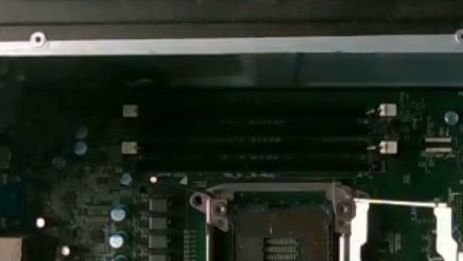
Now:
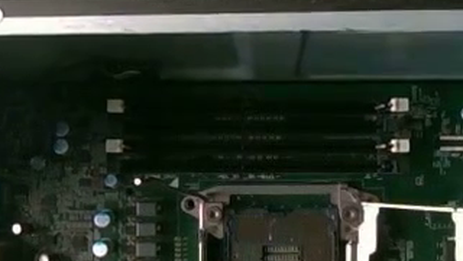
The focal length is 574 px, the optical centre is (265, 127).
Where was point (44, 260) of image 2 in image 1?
[65, 251]
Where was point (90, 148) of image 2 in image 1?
[107, 149]
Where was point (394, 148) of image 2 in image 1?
[383, 149]
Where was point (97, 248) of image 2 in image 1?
[113, 240]
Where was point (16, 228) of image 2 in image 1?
[40, 222]
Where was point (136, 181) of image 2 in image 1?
[151, 179]
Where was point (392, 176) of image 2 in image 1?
[382, 174]
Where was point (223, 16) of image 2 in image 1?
[232, 40]
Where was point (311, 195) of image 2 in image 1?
[308, 191]
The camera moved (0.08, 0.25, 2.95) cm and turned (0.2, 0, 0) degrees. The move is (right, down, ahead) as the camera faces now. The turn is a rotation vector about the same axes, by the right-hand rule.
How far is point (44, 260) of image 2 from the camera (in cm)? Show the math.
Match in image 1: (65, 251)
Lens distortion: small
Corrected for the turn = (65, 251) rotated by (-0.2, 0, 0) degrees = (65, 253)
Parallax in x = 65 - 44 = 21 px
Pixels from centre = 65 - 265 = -200 px
Depth = (focal length * move right - pixels from centre * move ahead) / parallax = (574 * 0.08 - (-200) * 2.95) / 21 = (45.92 - (-590)) / 21 = 635.92 / 21 = 30.3 cm
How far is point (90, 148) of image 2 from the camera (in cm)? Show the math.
Match in image 1: (107, 149)
Lens distortion: small
Corrected for the turn = (107, 149) rotated by (-0.2, 0, 0) degrees = (107, 151)
Parallax in x = 107 - 90 = 17 px
Pixels from centre = 107 - 265 = -158 px
Depth = (focal length * move right - pixels from centre * move ahead) / parallax = (574 * 0.08 - (-158) * 2.95) / 17 = (45.92 - (-466.1)) / 17 = 512.02 / 17 = 30.1 cm
